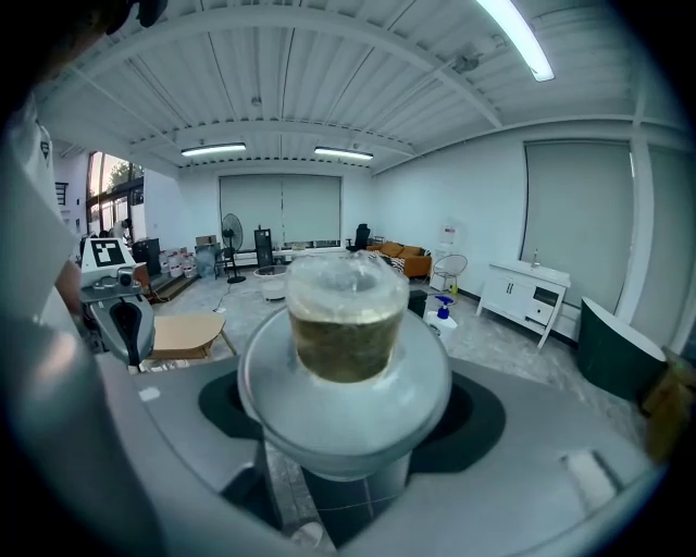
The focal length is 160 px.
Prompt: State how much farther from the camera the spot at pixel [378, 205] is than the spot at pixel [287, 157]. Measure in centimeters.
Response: The gap is 117 cm.

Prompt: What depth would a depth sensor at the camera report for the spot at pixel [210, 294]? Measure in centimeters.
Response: That's 257 cm.

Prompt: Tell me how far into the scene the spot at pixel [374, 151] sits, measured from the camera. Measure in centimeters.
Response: The camera is 348 cm from the spot at pixel [374, 151].

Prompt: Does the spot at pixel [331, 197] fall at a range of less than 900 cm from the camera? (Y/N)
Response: Y.

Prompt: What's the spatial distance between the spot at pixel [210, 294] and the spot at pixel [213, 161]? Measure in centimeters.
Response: Roughly 353 cm.

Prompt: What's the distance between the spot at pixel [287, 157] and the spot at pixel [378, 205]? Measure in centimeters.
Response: Around 300 cm, point to point.

